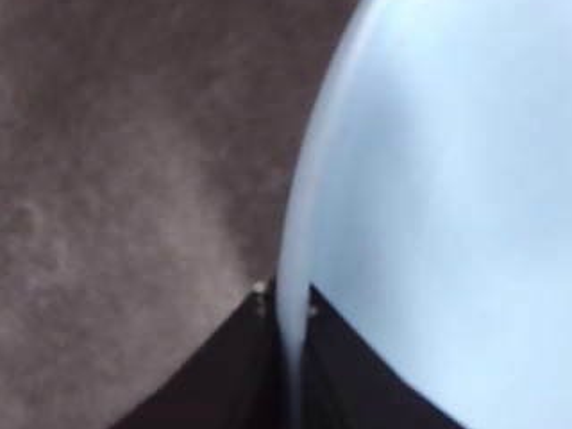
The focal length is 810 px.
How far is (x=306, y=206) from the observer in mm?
121

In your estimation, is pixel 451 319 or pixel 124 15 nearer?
pixel 451 319

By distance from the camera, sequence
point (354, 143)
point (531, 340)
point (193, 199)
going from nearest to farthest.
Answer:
1. point (354, 143)
2. point (531, 340)
3. point (193, 199)

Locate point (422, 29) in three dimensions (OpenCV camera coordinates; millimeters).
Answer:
(26, -35, 153)

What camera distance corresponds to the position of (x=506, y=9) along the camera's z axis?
0.160m

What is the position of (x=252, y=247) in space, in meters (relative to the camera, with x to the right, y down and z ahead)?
(-0.009, 0.008, 0.210)

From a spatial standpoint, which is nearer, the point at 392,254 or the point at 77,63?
the point at 392,254

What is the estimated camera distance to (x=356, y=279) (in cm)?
15.2

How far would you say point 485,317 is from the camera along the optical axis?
166 millimetres

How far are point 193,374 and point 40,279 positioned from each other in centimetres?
12.0

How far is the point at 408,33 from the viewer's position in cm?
15.1

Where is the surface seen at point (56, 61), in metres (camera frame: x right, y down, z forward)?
(-0.060, -0.040, 0.210)

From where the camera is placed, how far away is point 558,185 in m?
0.172

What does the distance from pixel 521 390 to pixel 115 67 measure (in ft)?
0.412

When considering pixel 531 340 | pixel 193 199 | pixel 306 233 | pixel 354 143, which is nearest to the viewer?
pixel 306 233

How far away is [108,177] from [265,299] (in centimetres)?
9.7

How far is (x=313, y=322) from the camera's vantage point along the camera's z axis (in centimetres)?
11.6

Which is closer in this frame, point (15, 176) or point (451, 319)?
point (451, 319)

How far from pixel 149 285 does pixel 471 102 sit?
0.315ft

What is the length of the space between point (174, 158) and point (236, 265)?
32 mm

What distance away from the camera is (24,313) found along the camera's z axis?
0.210 meters

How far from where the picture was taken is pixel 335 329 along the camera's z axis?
114 millimetres

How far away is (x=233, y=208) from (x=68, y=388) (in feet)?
0.202
